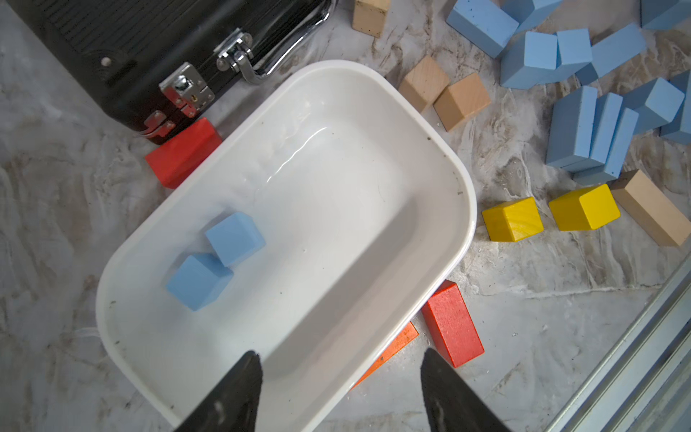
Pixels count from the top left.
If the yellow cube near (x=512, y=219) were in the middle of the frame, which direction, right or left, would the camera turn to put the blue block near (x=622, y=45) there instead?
right
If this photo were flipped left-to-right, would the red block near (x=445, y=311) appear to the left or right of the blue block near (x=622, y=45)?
right
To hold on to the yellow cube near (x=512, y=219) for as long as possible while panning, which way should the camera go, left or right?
right
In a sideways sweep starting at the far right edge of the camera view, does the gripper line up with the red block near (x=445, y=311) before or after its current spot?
before
